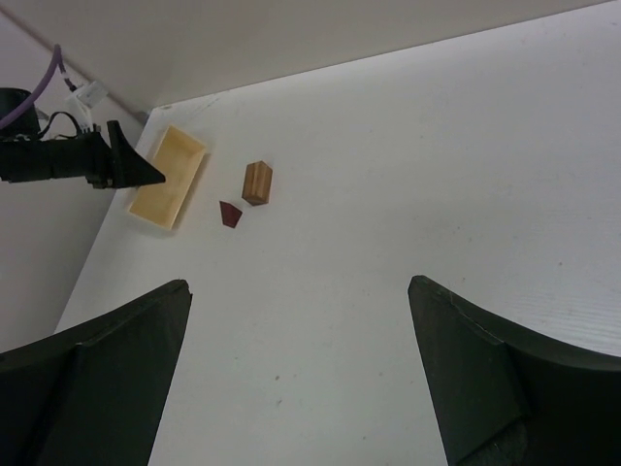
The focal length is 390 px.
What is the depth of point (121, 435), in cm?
9.6
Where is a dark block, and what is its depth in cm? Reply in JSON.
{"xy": [230, 215], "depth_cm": 59.1}
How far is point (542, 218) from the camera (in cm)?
37.6
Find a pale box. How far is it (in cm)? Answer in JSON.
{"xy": [167, 177], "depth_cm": 65.9}
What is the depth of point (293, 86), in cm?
65.5
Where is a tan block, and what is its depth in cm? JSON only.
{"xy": [257, 183], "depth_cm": 56.3}
